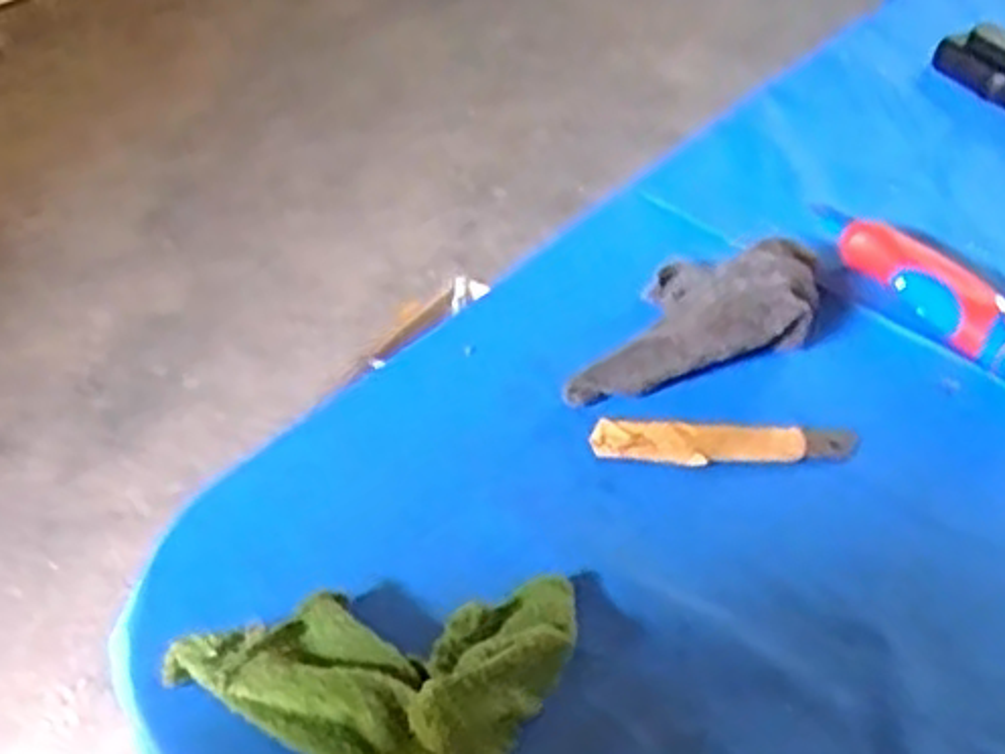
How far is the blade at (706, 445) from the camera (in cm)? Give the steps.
Edges: (589, 440), (853, 452)
Real span ≈ 11.7 cm
Apparent span = √((853 - 589)² + (452 - 440)²) = 264 px
Focal length ≈ 1170 px
Depth = focal length × real span / apparent span = 1170 × 11.7 / 264 = 51.9 cm
